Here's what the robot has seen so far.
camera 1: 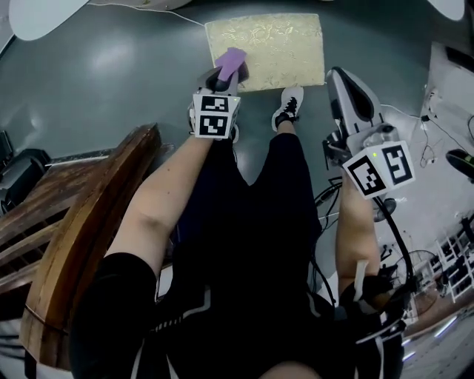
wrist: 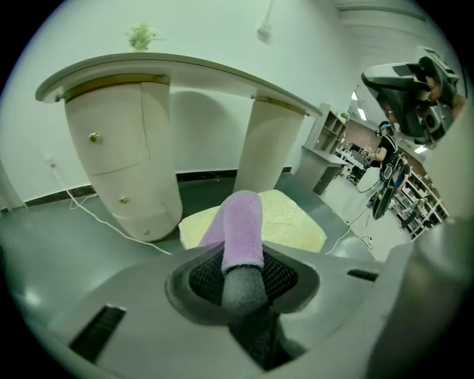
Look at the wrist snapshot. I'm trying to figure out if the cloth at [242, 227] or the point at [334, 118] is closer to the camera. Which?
cloth at [242, 227]
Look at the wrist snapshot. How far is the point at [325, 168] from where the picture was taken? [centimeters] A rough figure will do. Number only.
116
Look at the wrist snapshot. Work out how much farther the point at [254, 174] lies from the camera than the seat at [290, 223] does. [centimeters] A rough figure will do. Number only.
36
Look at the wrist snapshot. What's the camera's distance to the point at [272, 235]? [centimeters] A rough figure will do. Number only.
24
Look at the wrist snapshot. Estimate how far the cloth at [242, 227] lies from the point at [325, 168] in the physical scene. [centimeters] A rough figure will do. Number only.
152
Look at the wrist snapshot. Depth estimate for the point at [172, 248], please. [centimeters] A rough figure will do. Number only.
51
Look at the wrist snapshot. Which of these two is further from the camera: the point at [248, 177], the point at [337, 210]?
point at [337, 210]
